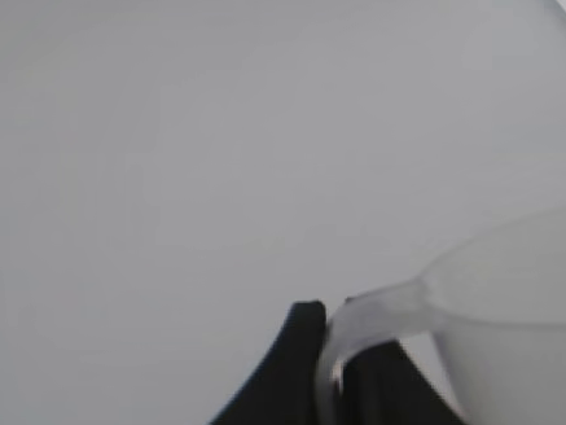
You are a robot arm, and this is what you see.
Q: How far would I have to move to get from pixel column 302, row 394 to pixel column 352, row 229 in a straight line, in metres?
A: 0.440 m or so.
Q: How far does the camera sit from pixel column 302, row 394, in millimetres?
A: Maybe 89 mm.
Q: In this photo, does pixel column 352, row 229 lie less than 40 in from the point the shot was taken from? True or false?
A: true
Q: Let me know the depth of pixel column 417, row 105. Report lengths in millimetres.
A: I'd say 575 mm.
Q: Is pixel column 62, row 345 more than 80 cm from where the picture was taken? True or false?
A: false
